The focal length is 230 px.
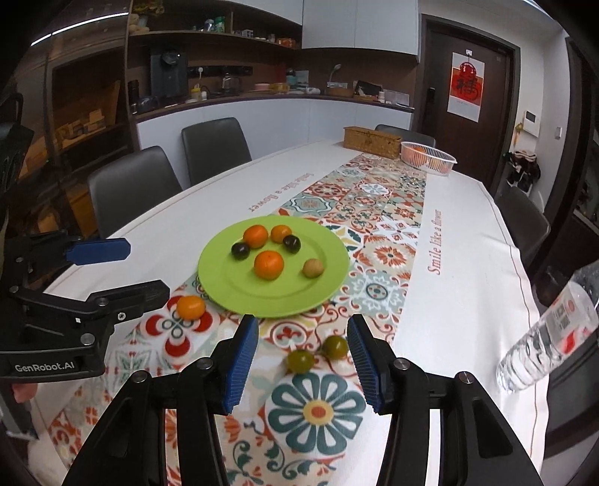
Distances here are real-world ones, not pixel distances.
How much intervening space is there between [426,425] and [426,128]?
2469 millimetres

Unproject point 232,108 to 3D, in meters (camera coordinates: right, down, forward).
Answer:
(-0.411, -0.866, 1.095)

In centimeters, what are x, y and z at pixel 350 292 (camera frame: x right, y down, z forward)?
(6.6, 4.9, 31.0)

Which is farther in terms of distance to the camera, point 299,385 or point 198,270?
point 198,270

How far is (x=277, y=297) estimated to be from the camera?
0.944 feet

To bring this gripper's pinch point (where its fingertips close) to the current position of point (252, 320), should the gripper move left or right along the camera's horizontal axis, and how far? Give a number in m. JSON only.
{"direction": "left", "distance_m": 0.027}

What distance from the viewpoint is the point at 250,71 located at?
1.46 m

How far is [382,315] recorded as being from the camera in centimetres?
28.0

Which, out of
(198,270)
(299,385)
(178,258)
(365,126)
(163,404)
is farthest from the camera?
(365,126)

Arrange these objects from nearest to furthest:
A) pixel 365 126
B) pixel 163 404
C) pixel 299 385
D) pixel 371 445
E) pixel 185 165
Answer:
pixel 163 404, pixel 371 445, pixel 299 385, pixel 185 165, pixel 365 126

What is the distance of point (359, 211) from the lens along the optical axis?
1.604 ft

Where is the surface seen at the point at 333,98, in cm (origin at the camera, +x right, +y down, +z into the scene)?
(26.7, -139.1, 165.5)

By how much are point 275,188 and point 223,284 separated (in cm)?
35.0

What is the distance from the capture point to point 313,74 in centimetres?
178.5

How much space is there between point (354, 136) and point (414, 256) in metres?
0.77

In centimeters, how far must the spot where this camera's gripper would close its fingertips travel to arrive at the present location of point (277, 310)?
13.5

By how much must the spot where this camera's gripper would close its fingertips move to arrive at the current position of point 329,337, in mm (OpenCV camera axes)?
(27, 48, 102)

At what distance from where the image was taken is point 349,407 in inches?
7.50

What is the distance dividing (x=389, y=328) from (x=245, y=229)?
11.01 inches

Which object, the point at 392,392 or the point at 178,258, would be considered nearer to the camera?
the point at 392,392

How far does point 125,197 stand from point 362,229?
860 mm

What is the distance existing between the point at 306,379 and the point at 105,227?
89.6 centimetres

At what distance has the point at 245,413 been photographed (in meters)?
0.18

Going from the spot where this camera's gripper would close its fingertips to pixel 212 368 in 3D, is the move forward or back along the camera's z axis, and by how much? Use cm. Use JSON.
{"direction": "back", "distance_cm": 5.6}

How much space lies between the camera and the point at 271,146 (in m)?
1.52

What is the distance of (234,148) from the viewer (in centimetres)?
111.4
